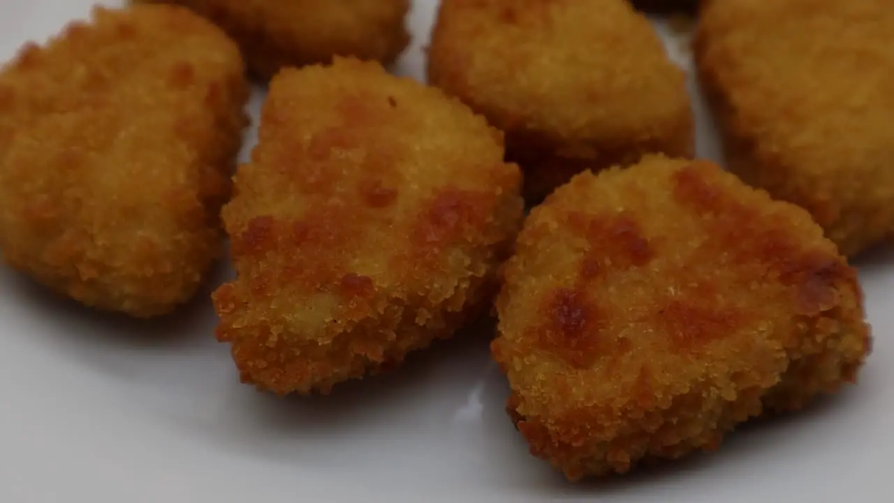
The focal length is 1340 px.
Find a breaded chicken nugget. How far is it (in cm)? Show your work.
Position in the image: (669, 314)
Edge pixels: (494, 354), (854, 271)
Span in the image = √((854 − 494)² + (354 − 271)²) = 369 px
True span ≈ 4.5 cm
Depth = focal length × true span ÷ span in the image = 1340 × 4.5 ÷ 369 = 16.3 cm
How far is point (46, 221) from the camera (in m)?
0.17
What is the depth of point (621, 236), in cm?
16.9
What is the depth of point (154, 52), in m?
0.19
